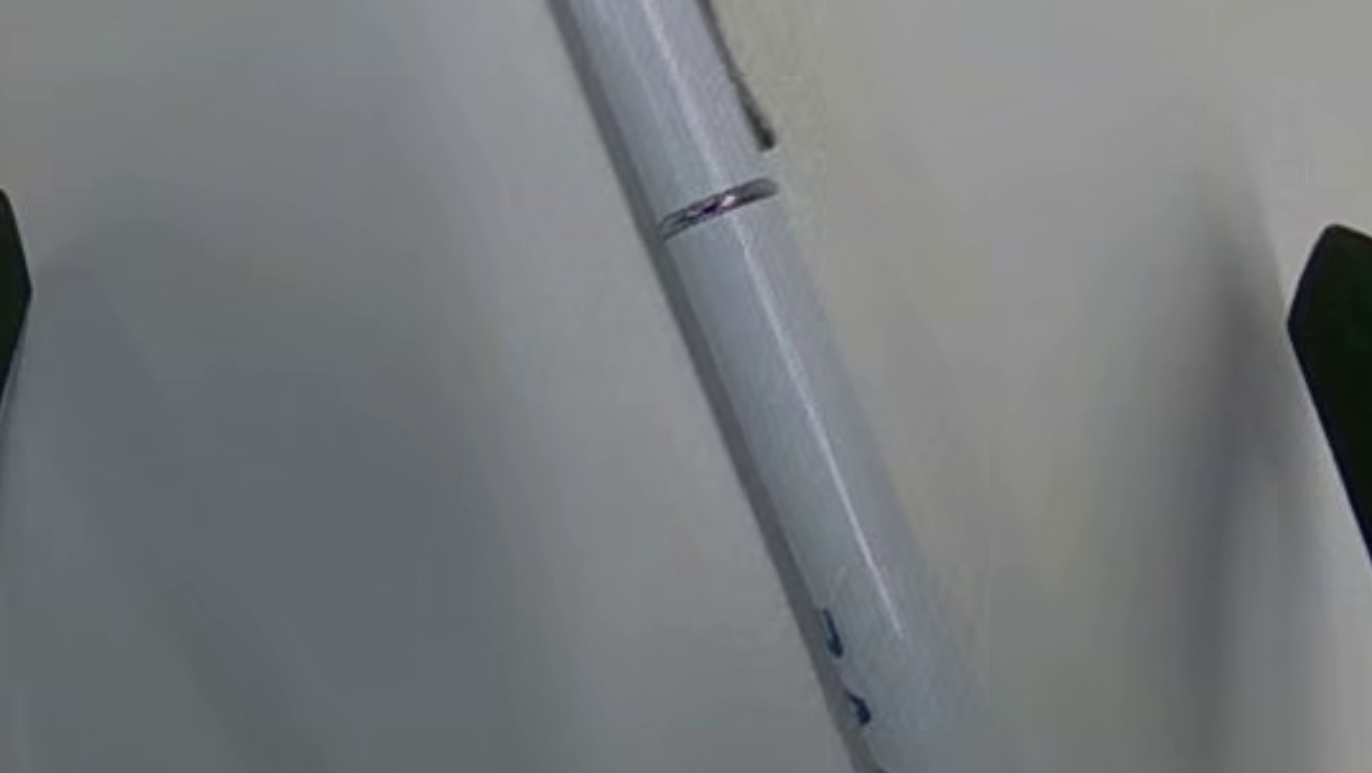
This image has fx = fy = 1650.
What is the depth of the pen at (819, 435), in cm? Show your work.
Actual span ~ 1.2 cm
Endpoints: (736, 469), (866, 417)
Span in the image = sqrt((866 - 736)**2 + (469 - 417)**2) = 140 px
Depth = focal length * actual span / span in the image = 1650 * 1.2 / 140 = 14.1 cm
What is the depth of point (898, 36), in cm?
14.5
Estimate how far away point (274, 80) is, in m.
0.141
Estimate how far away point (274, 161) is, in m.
0.141
